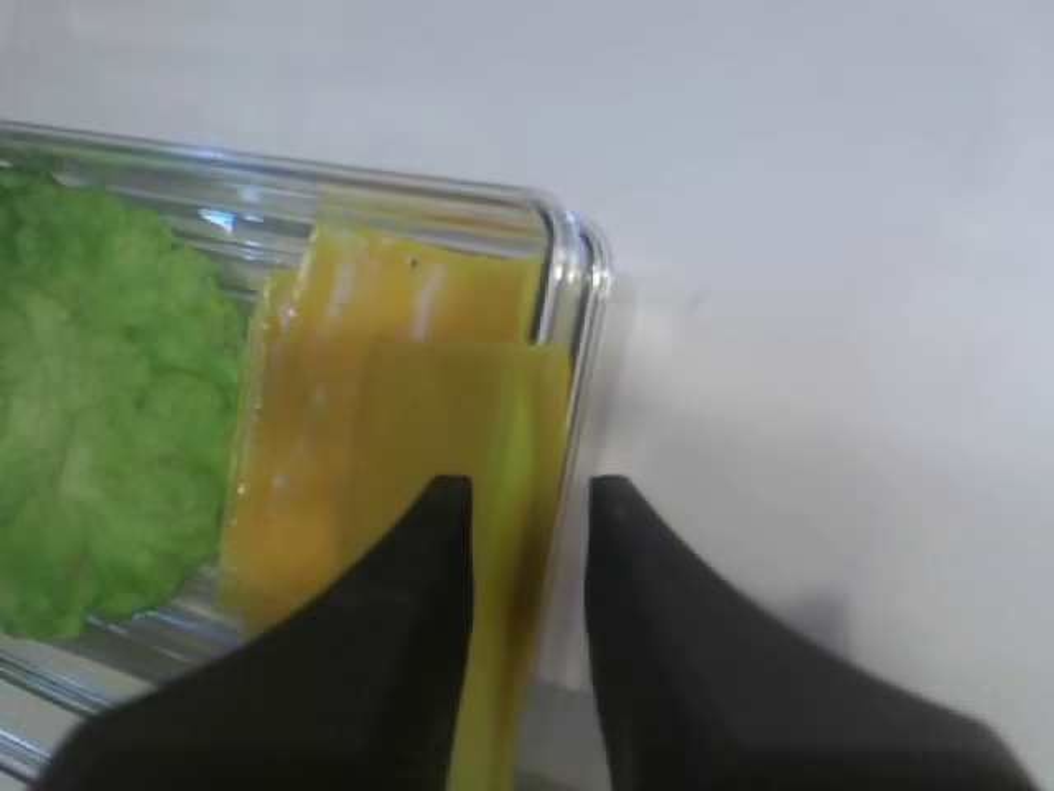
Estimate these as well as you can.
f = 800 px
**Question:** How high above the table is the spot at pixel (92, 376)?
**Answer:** 1.3 in.

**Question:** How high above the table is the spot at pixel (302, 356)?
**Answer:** 1.5 in.

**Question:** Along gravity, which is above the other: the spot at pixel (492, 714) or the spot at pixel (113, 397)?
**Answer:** The spot at pixel (492, 714).

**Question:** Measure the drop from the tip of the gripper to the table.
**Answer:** 3.0 in.

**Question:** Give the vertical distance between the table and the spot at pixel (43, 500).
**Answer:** 1.4 in.

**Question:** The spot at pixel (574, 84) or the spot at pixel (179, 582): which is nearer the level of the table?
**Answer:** The spot at pixel (574, 84).

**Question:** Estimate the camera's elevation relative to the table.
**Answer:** 7.5 in.

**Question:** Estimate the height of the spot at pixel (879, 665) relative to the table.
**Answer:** 0.0 in.

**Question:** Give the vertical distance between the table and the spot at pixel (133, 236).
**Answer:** 1.3 in.

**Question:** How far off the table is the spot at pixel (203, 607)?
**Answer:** 0.9 in.

